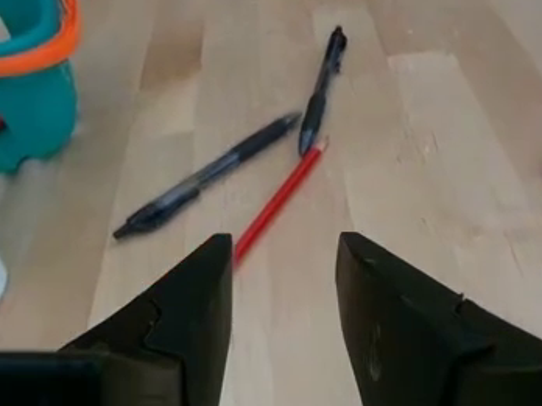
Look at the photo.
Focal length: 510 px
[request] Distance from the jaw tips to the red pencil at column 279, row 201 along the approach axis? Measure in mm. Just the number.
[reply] 172
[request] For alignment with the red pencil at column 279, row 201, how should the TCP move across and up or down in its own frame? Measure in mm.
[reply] right 11, down 62
